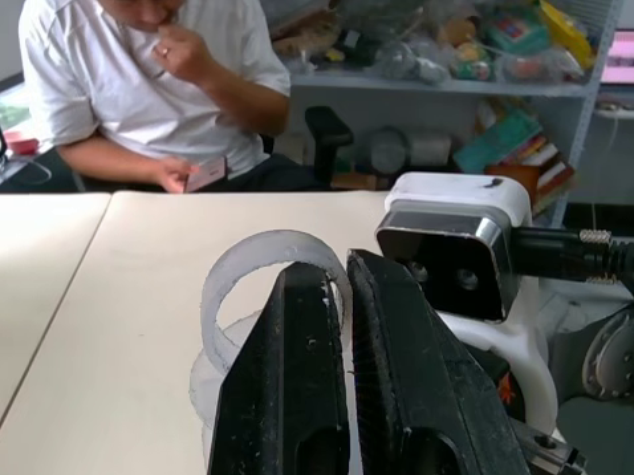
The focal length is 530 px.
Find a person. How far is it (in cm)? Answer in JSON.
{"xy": [145, 57], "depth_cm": 97.0}
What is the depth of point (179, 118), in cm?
102.2
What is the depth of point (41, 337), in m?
0.437
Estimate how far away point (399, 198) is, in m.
0.181
